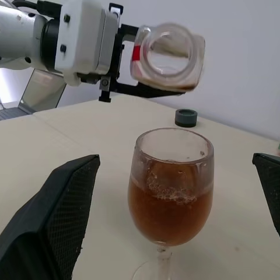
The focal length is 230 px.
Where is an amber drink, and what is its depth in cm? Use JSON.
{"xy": [171, 210], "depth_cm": 16.0}
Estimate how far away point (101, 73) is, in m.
0.191
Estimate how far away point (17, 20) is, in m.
0.184
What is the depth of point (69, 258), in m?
0.070
